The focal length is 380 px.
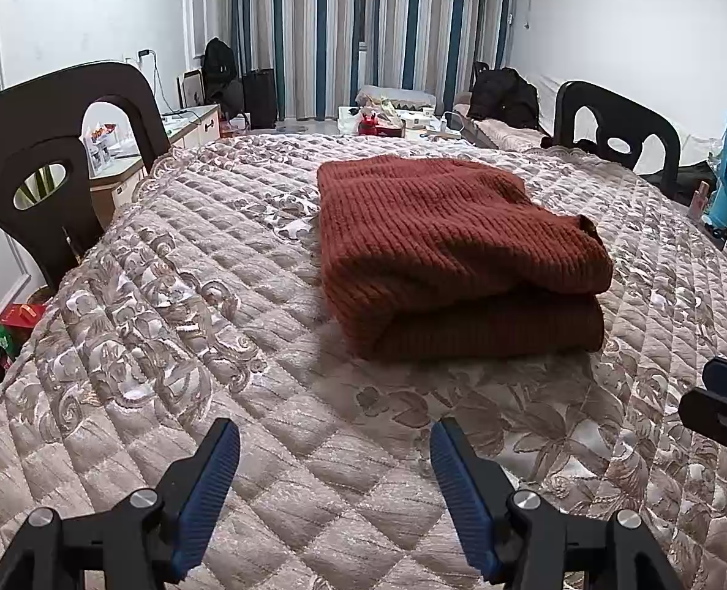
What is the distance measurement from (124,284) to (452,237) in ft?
0.75

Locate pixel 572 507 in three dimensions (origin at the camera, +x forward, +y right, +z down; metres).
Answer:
(0.135, 0.100, 0.095)

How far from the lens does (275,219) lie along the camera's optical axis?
0.32 metres

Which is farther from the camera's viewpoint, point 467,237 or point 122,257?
point 122,257

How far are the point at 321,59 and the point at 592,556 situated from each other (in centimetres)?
441.8

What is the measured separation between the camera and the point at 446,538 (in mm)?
126

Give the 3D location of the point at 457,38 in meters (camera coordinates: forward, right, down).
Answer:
(3.443, 1.115, -2.898)

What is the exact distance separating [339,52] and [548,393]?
431.8cm

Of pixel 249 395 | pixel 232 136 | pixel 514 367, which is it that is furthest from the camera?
pixel 232 136

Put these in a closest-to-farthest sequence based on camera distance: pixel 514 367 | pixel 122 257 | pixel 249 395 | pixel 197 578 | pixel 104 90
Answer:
pixel 197 578 < pixel 249 395 < pixel 514 367 < pixel 122 257 < pixel 104 90

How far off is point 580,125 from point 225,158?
2.97m

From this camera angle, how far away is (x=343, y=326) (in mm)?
185

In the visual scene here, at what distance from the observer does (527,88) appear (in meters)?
2.75

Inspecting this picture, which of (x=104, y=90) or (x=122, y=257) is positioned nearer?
(x=122, y=257)

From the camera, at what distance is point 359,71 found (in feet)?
12.07

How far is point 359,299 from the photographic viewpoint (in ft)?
0.58

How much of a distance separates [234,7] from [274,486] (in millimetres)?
4557

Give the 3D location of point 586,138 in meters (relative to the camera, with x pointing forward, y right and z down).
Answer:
(2.320, 1.702, -1.207)

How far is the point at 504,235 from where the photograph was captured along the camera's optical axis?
18.3 cm

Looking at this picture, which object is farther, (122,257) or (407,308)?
(122,257)

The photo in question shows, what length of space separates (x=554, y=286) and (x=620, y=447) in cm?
9.8

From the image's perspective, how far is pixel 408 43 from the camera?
3.49 m

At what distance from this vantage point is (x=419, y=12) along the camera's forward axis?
325.3 cm
